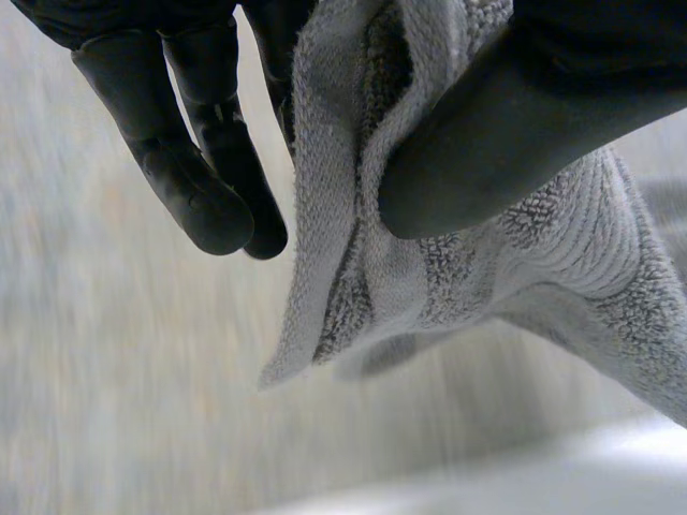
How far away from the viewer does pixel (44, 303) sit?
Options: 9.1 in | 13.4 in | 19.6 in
19.6 in
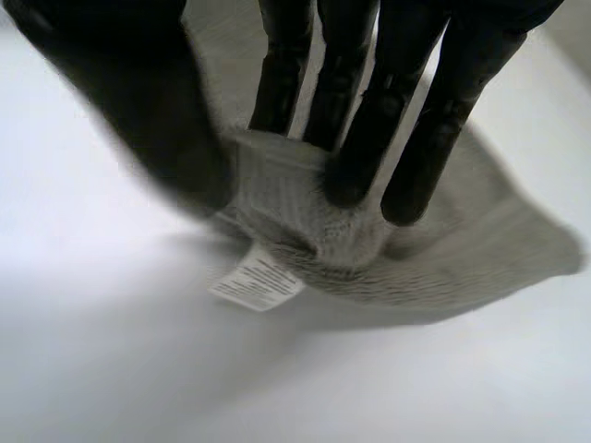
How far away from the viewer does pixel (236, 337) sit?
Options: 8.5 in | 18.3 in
8.5 in
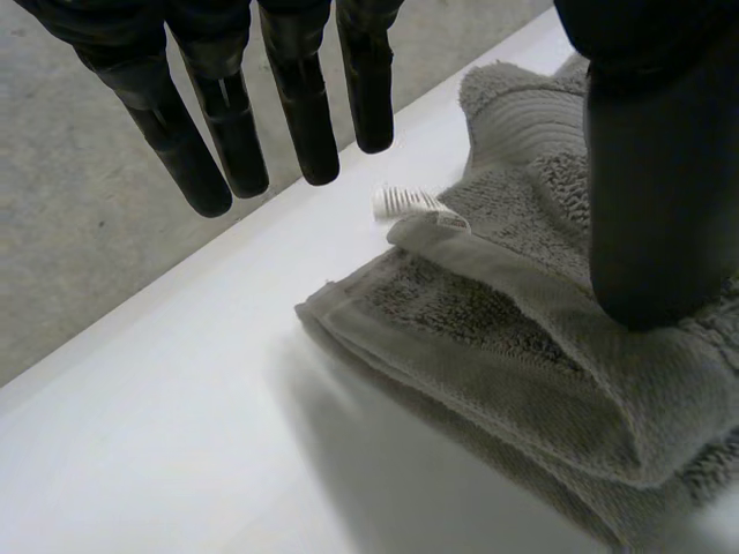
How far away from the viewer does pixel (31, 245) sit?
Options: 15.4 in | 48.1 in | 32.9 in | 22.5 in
22.5 in
